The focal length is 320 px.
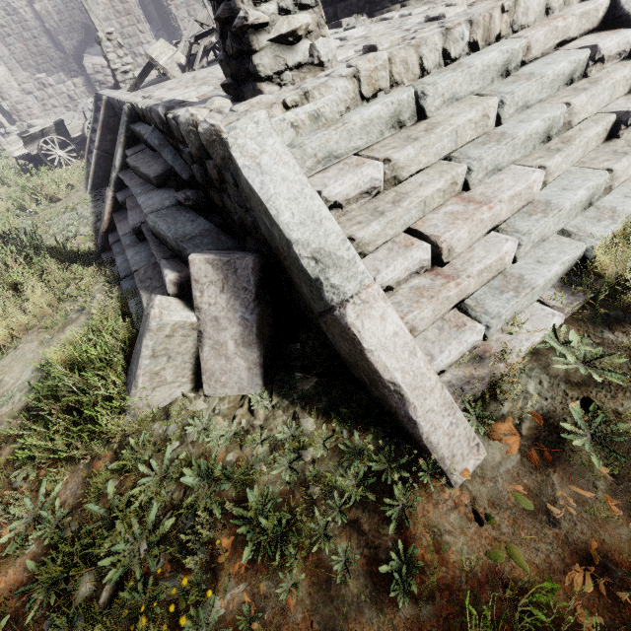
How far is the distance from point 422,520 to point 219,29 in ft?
12.4

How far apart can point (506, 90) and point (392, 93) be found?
0.93 m

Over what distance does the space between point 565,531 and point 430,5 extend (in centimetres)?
627

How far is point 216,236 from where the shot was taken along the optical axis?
284cm

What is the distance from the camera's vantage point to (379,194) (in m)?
2.21

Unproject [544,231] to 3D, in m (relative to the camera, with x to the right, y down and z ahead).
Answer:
(1.71, -0.63, 2.35)

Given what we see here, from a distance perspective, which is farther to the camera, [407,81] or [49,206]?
[49,206]

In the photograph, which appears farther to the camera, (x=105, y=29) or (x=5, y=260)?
(x=105, y=29)

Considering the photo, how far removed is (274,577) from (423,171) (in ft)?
8.89

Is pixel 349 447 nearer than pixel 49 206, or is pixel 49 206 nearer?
pixel 349 447

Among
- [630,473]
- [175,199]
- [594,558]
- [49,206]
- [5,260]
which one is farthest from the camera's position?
[49,206]

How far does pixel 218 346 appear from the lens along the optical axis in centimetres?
241

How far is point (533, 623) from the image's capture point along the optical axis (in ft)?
4.74

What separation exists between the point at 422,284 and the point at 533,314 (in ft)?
2.92

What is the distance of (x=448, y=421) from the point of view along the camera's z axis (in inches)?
72.7

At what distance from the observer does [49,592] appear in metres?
1.85

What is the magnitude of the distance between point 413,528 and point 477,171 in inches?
93.2

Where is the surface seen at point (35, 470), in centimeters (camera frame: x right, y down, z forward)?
(-220, 122, 248)

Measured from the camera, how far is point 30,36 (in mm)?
24000

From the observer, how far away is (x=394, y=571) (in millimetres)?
1608

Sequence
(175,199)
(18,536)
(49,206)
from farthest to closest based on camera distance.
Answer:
(49,206)
(175,199)
(18,536)

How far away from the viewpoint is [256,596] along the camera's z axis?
1.61 metres

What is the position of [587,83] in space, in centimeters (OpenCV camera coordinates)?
(229, -196, 266)
